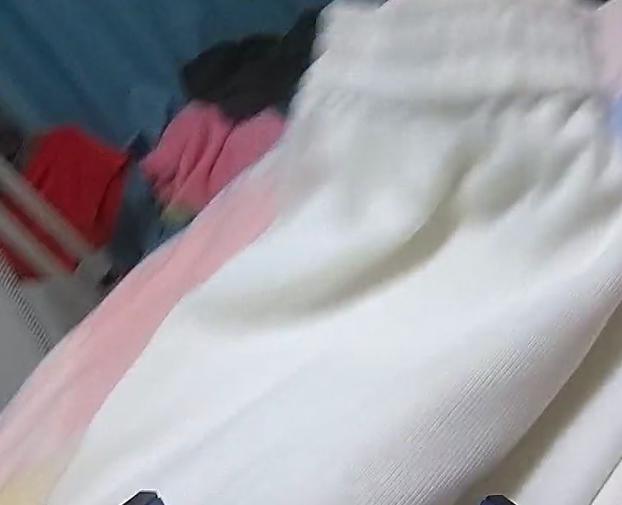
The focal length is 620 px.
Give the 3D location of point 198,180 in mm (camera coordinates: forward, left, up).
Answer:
(1404, 254, 167)

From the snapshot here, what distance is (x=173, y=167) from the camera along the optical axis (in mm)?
1450

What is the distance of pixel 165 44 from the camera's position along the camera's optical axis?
1.638 metres

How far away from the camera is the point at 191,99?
1637 millimetres

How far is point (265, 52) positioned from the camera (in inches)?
57.76

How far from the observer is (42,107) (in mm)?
1503

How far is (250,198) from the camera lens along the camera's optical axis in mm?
544

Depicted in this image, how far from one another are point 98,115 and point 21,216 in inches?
17.38

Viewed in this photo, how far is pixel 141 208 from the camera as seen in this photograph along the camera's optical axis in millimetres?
1528

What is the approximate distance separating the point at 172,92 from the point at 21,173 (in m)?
0.524

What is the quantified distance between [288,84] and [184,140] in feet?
0.926

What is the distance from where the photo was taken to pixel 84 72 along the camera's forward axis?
1.559 meters

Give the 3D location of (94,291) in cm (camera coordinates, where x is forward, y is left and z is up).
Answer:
(133.6, 48.1, -7.7)

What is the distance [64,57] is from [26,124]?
0.692 feet

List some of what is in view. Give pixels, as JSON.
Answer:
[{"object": "white knit garment", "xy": [358, 292]}]
